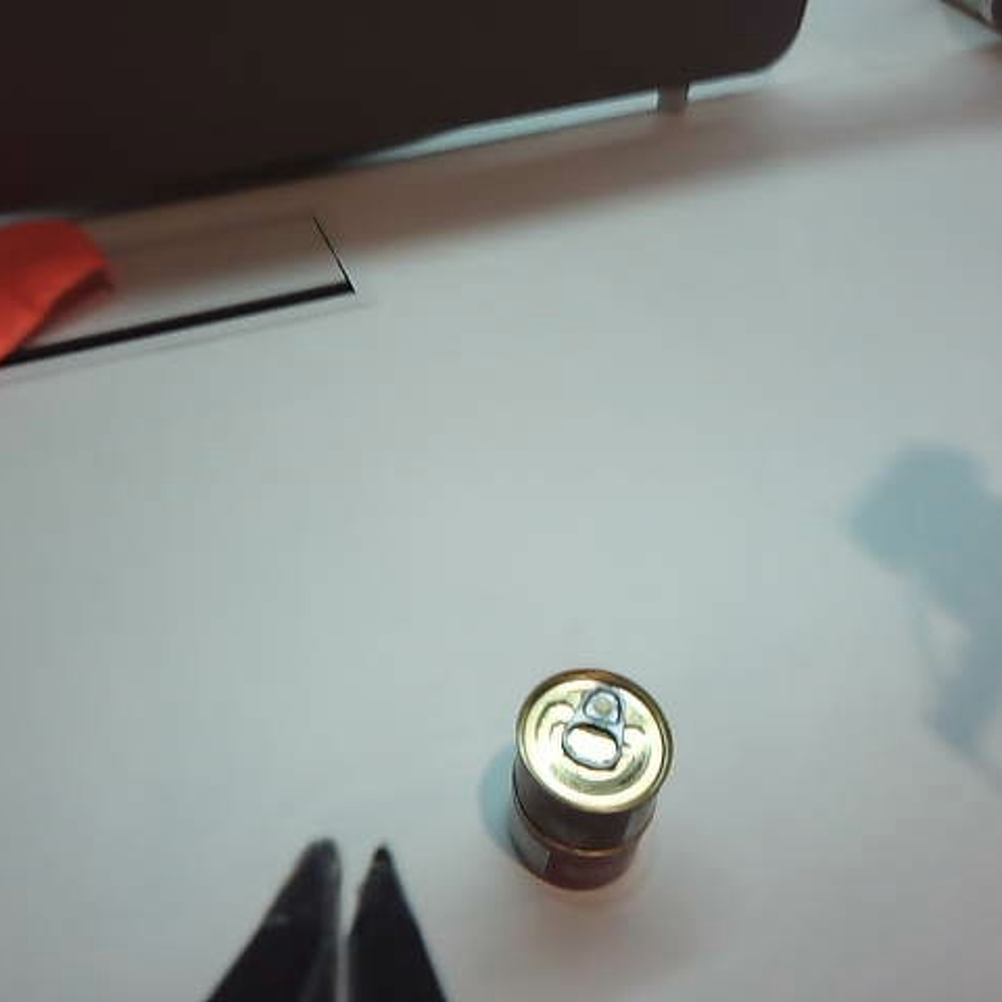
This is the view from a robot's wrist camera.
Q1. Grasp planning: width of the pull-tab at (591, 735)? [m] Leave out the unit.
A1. 0.020

